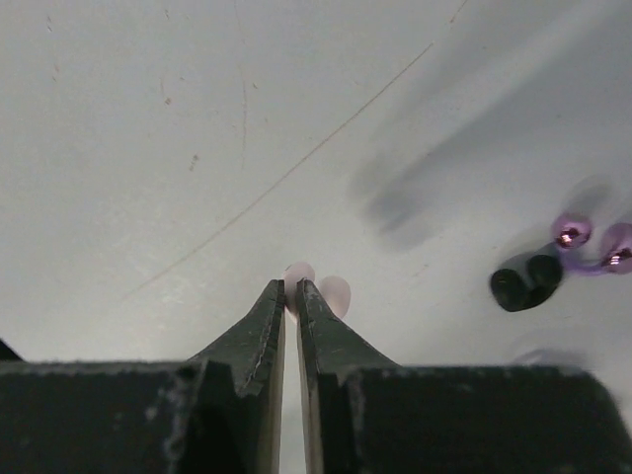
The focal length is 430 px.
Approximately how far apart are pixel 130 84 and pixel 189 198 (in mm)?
52

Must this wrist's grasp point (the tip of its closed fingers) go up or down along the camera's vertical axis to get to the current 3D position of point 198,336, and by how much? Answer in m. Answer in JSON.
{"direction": "down", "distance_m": 0.034}

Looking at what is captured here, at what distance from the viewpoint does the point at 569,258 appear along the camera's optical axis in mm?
165

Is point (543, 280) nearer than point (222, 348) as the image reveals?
No

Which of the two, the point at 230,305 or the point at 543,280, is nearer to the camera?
the point at 543,280

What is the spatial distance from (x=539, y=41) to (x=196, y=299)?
17.6 centimetres

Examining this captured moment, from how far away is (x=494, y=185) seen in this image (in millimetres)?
162

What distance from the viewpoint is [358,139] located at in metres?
0.163

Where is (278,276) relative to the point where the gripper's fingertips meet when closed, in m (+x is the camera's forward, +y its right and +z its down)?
(0.046, -0.008, 0.000)

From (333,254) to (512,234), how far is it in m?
0.071

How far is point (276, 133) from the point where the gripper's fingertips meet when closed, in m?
0.061

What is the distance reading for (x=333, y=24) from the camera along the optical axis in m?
0.148

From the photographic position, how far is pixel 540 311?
181 mm

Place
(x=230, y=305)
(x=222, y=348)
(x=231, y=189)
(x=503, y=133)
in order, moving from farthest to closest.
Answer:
(x=230, y=305), (x=231, y=189), (x=503, y=133), (x=222, y=348)

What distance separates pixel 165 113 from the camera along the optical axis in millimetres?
170

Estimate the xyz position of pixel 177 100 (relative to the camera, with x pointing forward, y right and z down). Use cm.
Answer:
(16.7, -5.6, -5.5)

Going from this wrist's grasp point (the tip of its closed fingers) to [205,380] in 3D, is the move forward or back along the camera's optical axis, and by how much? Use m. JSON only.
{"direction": "back", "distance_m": 0.116}

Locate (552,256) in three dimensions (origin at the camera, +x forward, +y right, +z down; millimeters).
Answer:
(169, 91, 8)

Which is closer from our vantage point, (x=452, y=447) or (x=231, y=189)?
(x=452, y=447)

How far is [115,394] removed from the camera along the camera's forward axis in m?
0.032

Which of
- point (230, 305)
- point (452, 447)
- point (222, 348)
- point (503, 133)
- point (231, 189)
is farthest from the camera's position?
point (230, 305)

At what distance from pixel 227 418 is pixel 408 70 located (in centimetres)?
13.8

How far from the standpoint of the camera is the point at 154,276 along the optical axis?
207mm

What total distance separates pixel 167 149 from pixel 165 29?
47 mm

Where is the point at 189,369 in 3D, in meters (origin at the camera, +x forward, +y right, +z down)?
(0.034, -0.010, 0.011)

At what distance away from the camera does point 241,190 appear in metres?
0.179

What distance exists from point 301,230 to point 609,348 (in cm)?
13.8
